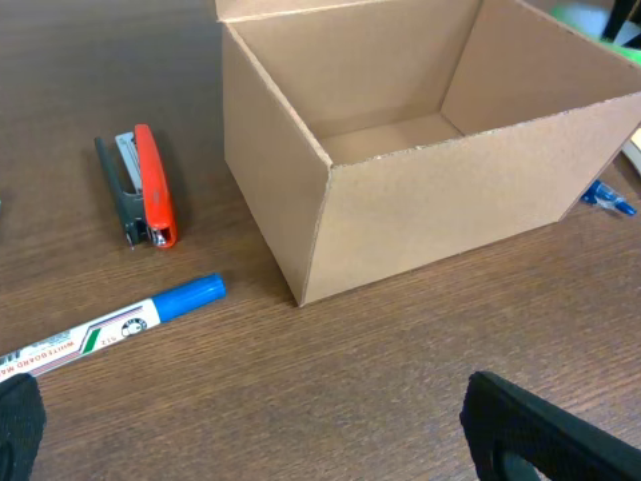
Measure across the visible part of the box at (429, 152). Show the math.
True span ≈ 22.9 cm
Edges: (225, 152), (617, 152)
Span in pixels = 617 - 225 = 392 px
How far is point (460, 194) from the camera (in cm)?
20.6
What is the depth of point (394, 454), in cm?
19.7
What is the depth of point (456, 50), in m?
0.315
